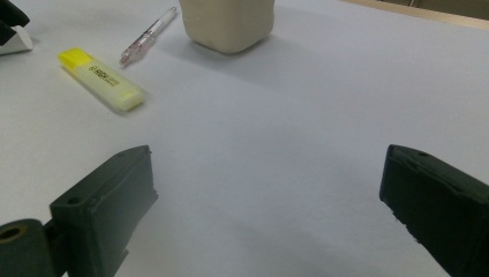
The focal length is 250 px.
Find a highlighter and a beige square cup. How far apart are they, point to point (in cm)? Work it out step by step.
Highlighter: at (102, 80), depth ≈ 21.0 cm
Beige square cup: at (227, 20), depth ≈ 22.8 cm
Gap in the image plane ≈ 12.0 cm
Depth gap = 22.8 - 21.0 = 1.8 cm
Distance = sqrt(gap in the image plane^2 + depth gap^2) = sqrt(12.0^2 + 1.8^2) = 12.1 cm
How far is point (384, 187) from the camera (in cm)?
8.9
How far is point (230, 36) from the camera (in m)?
0.239
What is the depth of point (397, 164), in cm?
8.2
